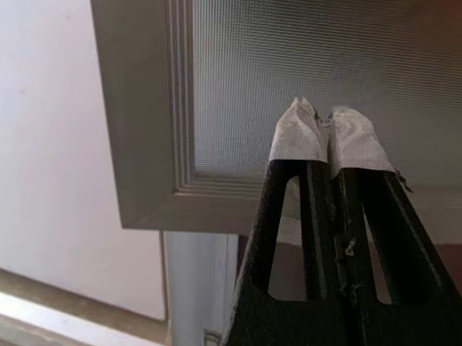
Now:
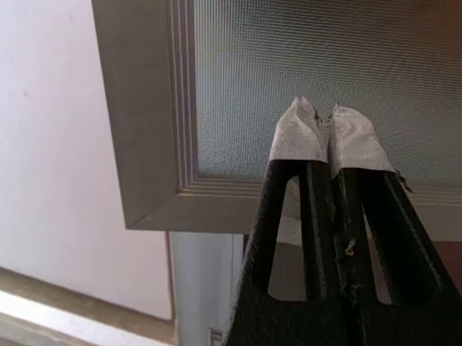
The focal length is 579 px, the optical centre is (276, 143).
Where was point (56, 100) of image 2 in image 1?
[51, 98]
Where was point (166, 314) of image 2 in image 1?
[159, 314]
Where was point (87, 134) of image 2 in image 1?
[82, 133]
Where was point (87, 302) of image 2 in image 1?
[80, 302]
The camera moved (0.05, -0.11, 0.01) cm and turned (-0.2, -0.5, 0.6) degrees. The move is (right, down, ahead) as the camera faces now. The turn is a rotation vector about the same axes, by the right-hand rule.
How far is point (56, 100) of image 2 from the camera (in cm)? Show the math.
In image 1: (51, 98)
Lens distortion: small
With the camera's turn undone = (51, 98) rotated by (0.2, 0.5, -0.6) degrees = (56, 98)
Disparity in y = 98 - 100 = -2 px, too small to triangulate
Depth by eye ≈ 79.4 cm
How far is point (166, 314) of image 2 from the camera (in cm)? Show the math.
In image 1: (159, 314)
Lens distortion: small
With the camera's turn undone = (159, 314) rotated by (0.2, 0.5, -0.6) degrees = (166, 313)
Disparity in y = 313 - 314 = -1 px, too small to triangulate
Depth by eye ≈ 105.7 cm
